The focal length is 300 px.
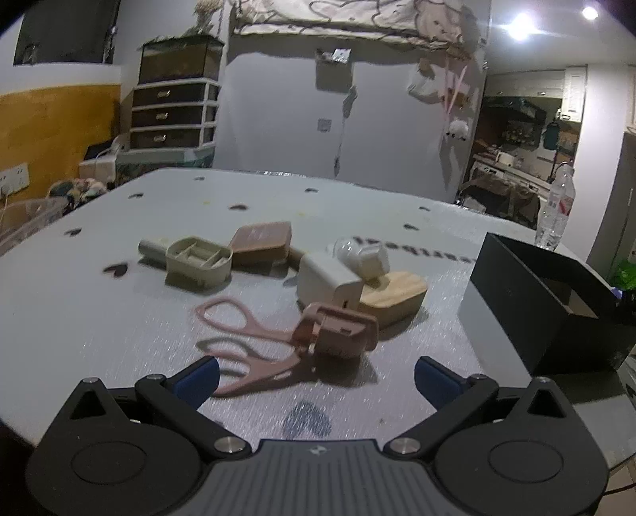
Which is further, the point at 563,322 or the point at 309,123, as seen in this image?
the point at 309,123

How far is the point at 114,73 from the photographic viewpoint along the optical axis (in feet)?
2.78

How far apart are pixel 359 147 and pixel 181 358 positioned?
1.19 m

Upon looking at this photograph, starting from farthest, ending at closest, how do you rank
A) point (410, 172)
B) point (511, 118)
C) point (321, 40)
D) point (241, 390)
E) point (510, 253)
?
1. point (511, 118)
2. point (410, 172)
3. point (321, 40)
4. point (510, 253)
5. point (241, 390)

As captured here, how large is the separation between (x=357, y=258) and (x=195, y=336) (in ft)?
0.47

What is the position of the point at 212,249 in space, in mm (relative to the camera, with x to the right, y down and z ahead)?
(-105, -40, 281)

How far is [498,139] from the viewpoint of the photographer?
269.4cm

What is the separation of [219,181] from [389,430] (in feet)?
1.88

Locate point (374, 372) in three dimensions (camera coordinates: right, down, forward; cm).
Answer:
(4.0, 5.8, 20.0)

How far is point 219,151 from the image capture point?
1155 mm

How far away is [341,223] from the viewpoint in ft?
1.45

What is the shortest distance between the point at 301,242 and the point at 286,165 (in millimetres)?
964

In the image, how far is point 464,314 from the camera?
0.28 m

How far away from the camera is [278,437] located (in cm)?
14.7

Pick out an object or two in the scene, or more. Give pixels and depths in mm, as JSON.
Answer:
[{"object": "white rounded case", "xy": [364, 254], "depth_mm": 247}, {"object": "pale wooden lid", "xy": [392, 300], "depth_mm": 237}, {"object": "black box", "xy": [557, 302], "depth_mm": 186}, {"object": "beige compartment tray", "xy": [199, 264], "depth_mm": 257}, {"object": "pink scissors", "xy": [272, 335], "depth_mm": 194}, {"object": "tan flat case", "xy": [260, 242], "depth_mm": 292}]

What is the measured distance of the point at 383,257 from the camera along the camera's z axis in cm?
25.3

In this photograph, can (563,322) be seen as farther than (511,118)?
No

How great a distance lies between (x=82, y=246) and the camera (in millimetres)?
281
